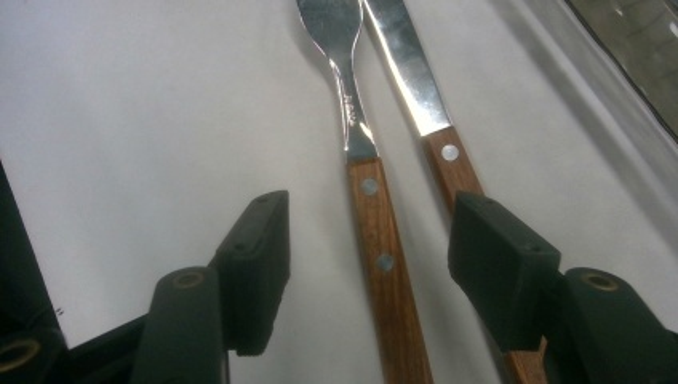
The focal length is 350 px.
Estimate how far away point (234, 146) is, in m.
0.141
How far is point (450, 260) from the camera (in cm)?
9.9
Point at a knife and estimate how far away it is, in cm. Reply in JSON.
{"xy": [448, 159], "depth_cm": 12.5}
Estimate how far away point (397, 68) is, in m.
0.139
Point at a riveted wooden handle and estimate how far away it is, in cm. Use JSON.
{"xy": [405, 367], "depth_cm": 11.6}
